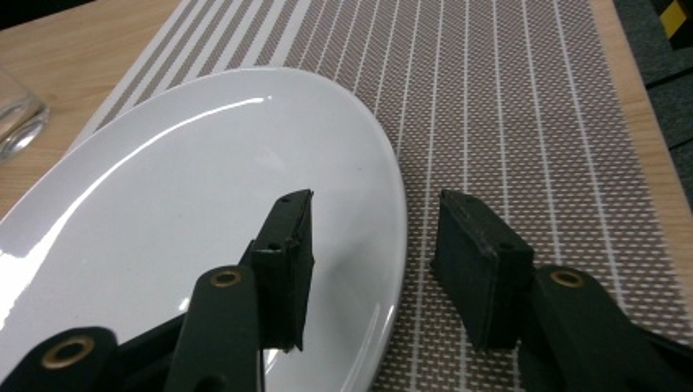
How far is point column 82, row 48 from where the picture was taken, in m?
0.345 meters

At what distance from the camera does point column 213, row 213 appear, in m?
0.139 meters

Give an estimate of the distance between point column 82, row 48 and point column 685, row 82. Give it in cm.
109.8 centimeters

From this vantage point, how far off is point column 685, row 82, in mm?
776 millimeters

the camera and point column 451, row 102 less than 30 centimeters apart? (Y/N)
Y

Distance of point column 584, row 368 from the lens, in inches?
1.9 inches

